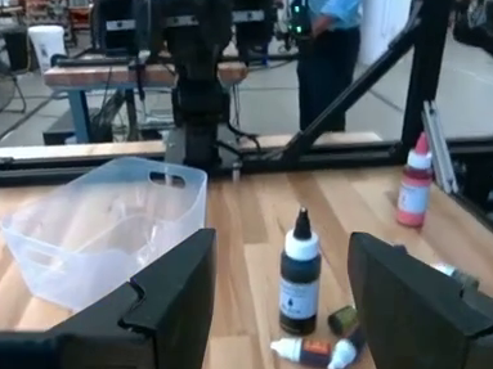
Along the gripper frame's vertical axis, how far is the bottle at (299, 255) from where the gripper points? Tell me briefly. Move 12.0 cm down.
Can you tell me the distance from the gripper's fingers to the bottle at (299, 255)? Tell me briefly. roughly 24.0 cm
